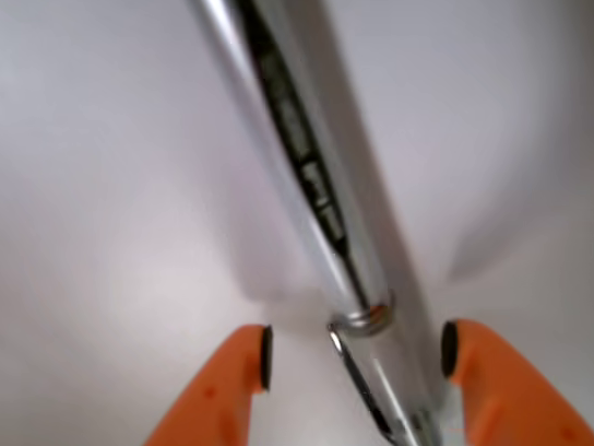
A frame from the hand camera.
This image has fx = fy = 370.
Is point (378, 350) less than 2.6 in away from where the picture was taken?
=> No
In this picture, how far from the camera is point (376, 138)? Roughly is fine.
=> 4 in
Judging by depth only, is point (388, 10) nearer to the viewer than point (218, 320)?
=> Yes
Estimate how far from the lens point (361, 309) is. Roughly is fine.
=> 4 in
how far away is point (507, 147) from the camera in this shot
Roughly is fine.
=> 4 in
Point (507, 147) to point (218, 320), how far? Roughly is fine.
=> 4 in
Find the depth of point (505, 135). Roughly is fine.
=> 4 in
